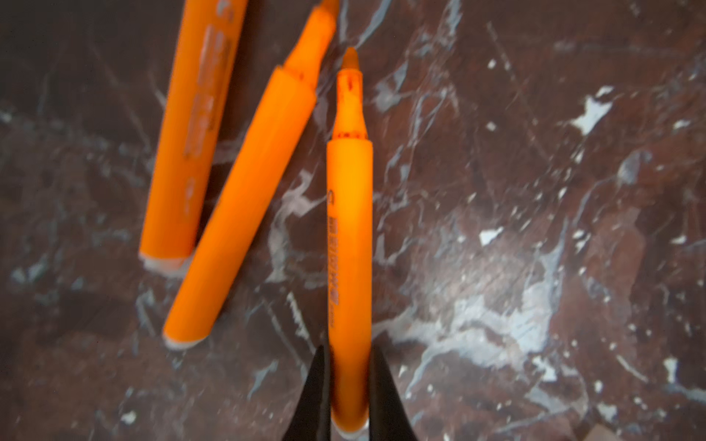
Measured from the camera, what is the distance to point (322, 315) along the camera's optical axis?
10.0 centimetres

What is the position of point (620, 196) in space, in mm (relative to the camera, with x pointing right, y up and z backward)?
(95, 8, -88)

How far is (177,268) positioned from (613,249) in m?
0.166

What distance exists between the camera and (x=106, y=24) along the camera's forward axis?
85mm

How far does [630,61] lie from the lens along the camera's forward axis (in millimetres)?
81

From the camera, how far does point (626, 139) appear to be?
0.084 metres

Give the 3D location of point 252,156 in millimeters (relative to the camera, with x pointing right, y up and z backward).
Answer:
(-32, 19, -79)

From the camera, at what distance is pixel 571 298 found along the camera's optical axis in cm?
9.4

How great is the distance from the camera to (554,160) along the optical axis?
86 millimetres

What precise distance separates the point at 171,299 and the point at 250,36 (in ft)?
0.324

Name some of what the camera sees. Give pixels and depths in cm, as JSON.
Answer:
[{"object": "orange pen", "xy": [349, 248], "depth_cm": 7.7}]

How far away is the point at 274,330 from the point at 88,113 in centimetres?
10.3

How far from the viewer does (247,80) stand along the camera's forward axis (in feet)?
0.284

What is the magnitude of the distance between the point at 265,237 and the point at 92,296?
7.8 centimetres

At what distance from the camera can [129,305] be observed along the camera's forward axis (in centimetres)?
10.3
